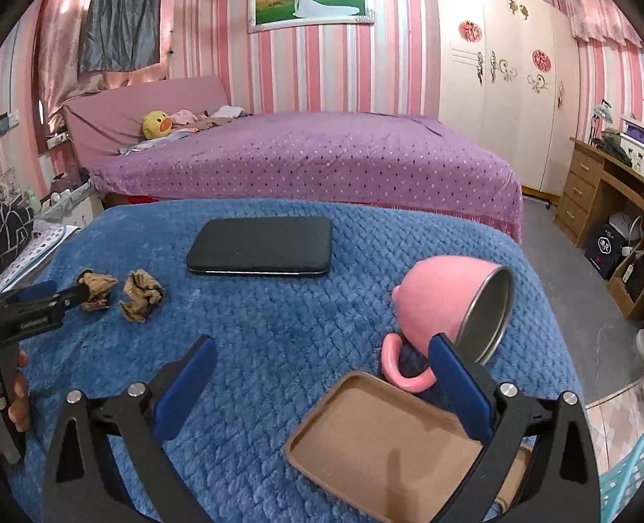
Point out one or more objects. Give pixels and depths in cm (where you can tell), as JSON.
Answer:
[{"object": "light blue basket", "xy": [631, 471]}, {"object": "purple bed", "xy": [321, 161], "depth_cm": 80.6}, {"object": "pink mug", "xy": [451, 312], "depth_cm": 12.8}, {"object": "brown phone case", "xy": [379, 442], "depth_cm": 12.1}]

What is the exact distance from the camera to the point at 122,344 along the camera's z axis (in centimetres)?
17.4

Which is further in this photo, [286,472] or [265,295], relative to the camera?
[265,295]

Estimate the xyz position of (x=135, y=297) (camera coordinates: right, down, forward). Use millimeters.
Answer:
(-176, 34, 196)

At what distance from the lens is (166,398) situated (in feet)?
0.203

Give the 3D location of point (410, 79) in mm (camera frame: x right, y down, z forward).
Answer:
(909, -1849, 2046)

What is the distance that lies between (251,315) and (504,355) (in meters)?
0.209

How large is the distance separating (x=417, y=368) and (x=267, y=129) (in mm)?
1393

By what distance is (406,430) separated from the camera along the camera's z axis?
0.410ft

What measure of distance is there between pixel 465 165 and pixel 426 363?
78.7 cm

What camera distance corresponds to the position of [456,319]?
0.124 meters

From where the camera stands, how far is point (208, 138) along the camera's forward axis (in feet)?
3.994

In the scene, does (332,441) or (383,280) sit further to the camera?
(383,280)

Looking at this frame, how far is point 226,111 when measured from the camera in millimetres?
2281

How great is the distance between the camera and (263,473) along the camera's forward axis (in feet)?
0.356

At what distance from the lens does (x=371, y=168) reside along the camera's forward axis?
30.85 inches

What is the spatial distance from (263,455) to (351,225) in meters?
0.245

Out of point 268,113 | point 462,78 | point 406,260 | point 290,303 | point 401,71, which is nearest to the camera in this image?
point 290,303
